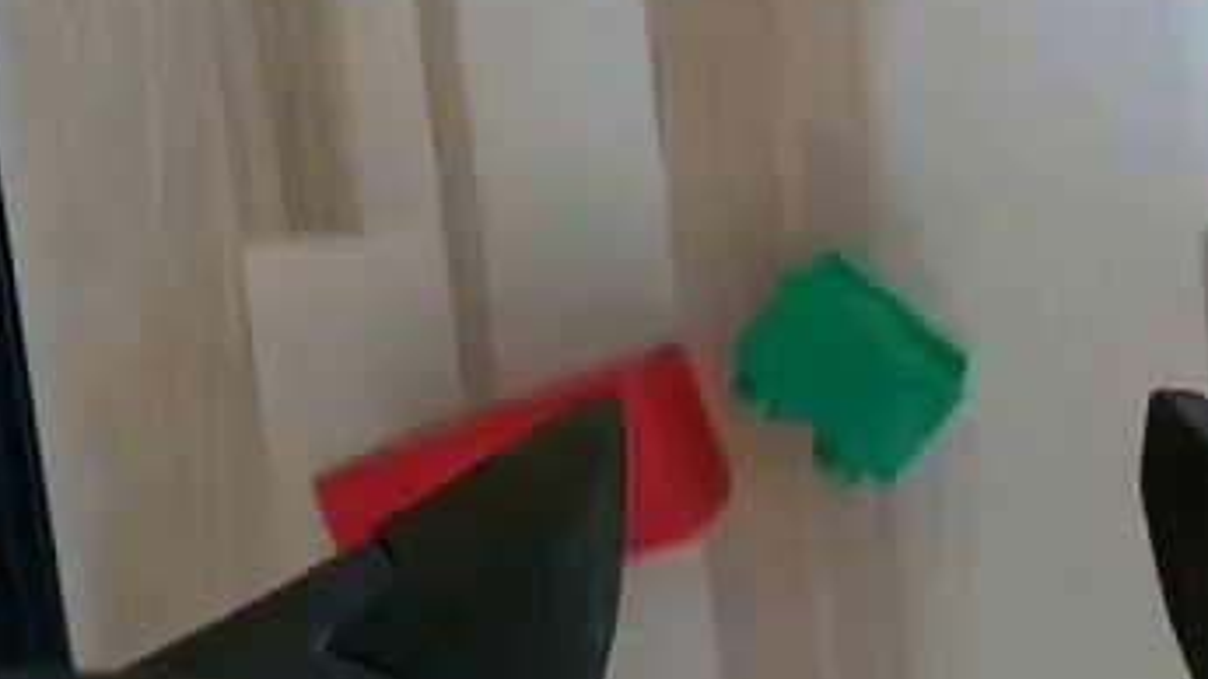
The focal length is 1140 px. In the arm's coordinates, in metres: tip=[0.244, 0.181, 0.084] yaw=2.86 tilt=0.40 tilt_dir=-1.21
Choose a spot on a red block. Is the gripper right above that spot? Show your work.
Red block: at (681, 484)
Spot straight below the gripper: (945, 358)
Gap right in the picture ≈ -0.042 m
Gap up in the picture ≈ -0.021 m
Picture right, in the arm's axes = (cos(yaw), sin(yaw)) = (cos(2.86), sin(2.86)) = (-0.961, 0.278)
Picture up, in the arm's axes = (-sin(yaw), cos(yaw)) = (-0.278, -0.961)
Move = gap right × picture right + gap up × picture up = -0.042 × (-0.961, 0.278) + (-0.021) × (-0.278, -0.961) = (0.046, 0.009) m
Target = tip + move = (0.244, 0.181) + (0.046, 0.009) = (0.290, 0.190) m
Distance to move = √(0.046² + 0.009²) = 0.047 m
Lined up (within 0.02 m)? 0.047 ≥ 0.02, so no
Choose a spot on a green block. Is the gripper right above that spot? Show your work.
Green block: at (845, 365)
Spot straight below the gripper: (945, 358)
Gap right in the picture ≈ -0.014 m
Gap up in the picture ≈ -0.001 m
Picture right, in the arm's axes = (cos(yaw), sin(yaw)) = (cos(2.86), sin(2.86)) = (-0.961, 0.278)
Picture up, in the arm's axes = (-sin(yaw), cos(yaw)) = (-0.278, -0.961)
Move = gap right × picture right + gap up × picture up = -0.014 × (-0.961, 0.278) + (-0.001) × (-0.278, -0.961) = (0.014, -0.003) m
Target = tip + move = (0.244, 0.181) + (0.014, -0.003) = (0.258, 0.178) m
Distance to move = √(0.014² + (-0.003)²) = 0.014 m
Lined up (within 0.02 m)? 0.014 < 0.02, so yes
